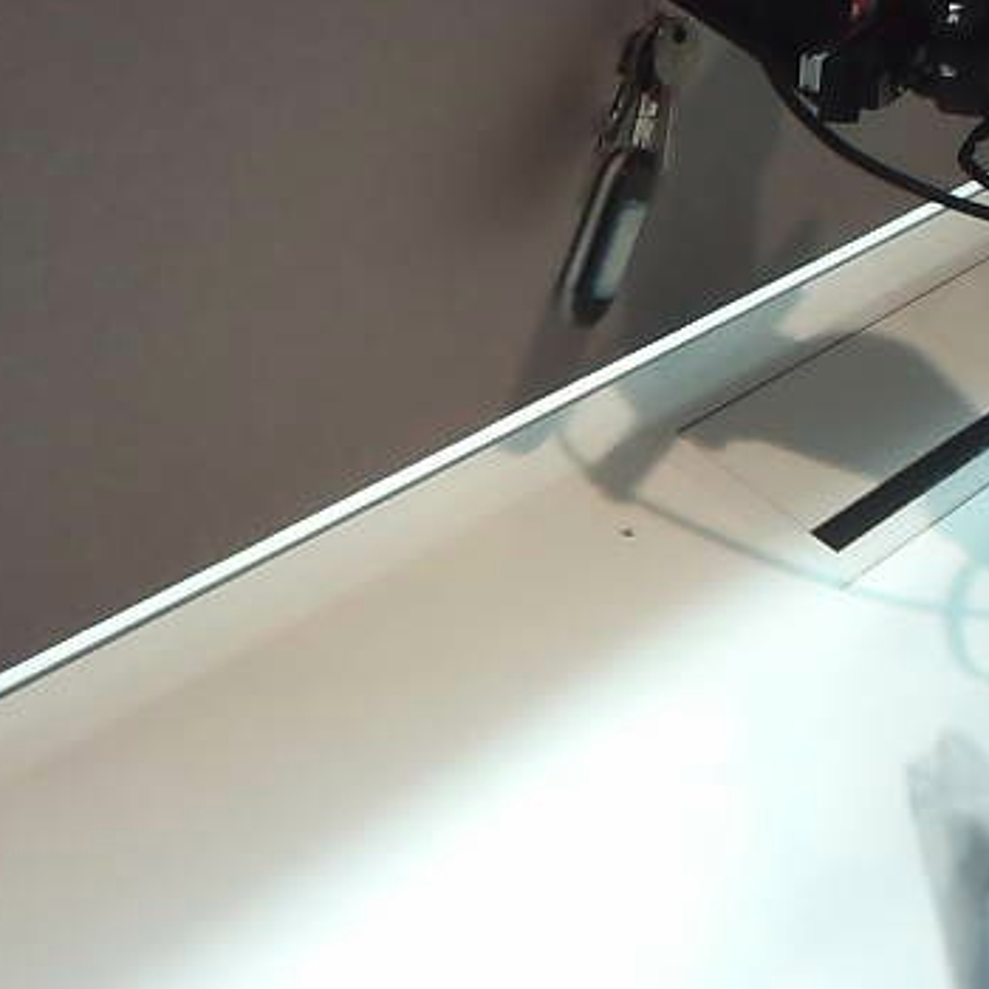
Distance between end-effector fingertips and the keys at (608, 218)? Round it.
I estimate 41 centimeters.

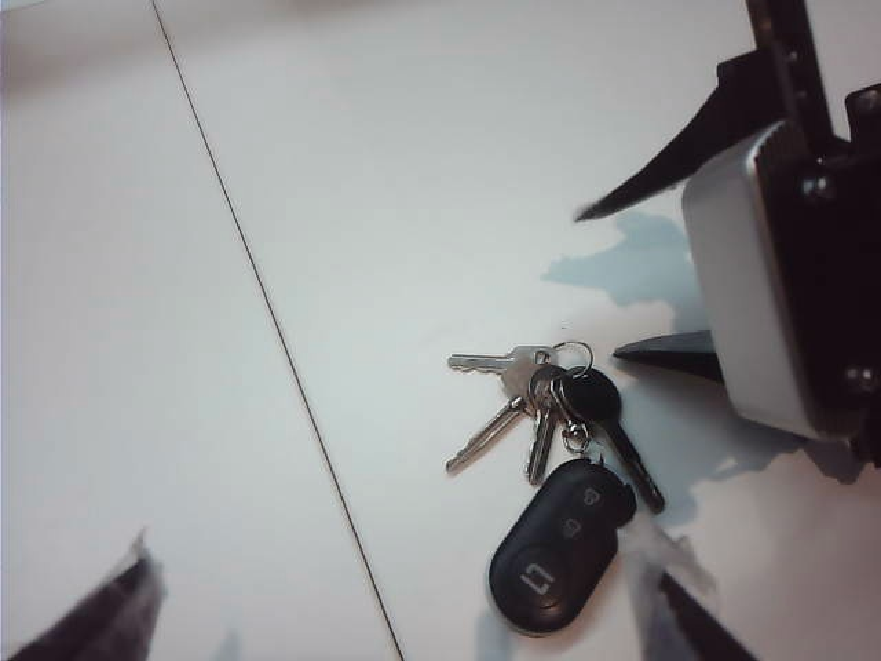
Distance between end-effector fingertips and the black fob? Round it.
I estimate 14 centimeters.

